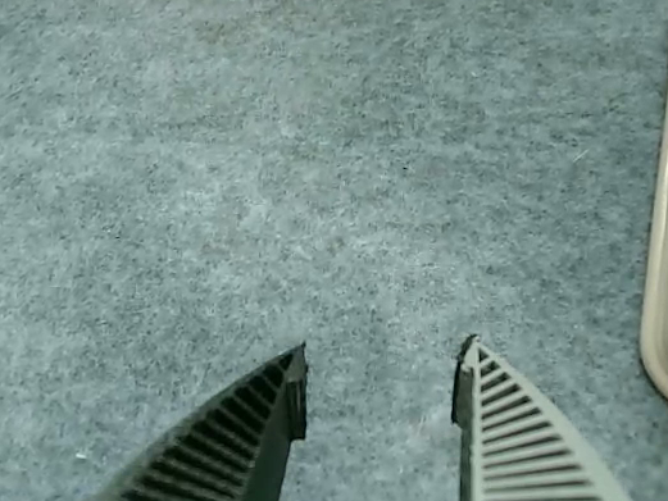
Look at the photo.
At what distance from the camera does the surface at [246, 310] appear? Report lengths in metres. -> 0.180m
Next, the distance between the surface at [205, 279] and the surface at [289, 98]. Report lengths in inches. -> 2.9in
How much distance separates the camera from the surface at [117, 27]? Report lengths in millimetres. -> 245mm
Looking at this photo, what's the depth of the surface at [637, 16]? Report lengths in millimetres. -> 196mm
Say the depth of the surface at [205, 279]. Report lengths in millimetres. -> 188mm
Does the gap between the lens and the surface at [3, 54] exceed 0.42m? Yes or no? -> no
